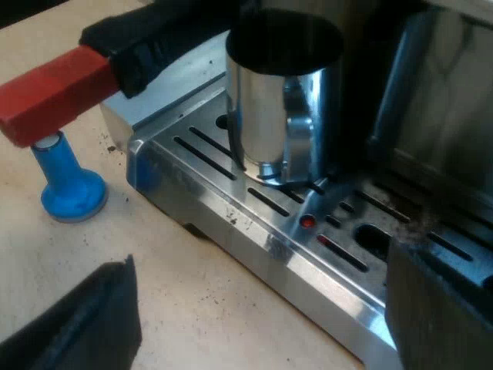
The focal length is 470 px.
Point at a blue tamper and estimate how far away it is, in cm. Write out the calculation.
Pixel: (69, 181)
Endpoints: (40, 200), (80, 166)
Apparent size = sqrt((80 - 40)^2 + (200 - 166)^2) = 52 px
Real size: about 4.4 cm
Distance from the camera = focal length * real size / apparent size = 470 * 4.4 / 52 = 39.8 cm
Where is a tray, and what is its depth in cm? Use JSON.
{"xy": [254, 223], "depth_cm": 30.9}
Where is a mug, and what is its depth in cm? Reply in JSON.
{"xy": [281, 100], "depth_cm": 28.4}
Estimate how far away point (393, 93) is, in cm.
32.5
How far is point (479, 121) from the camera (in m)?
0.292
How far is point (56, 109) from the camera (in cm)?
19.4
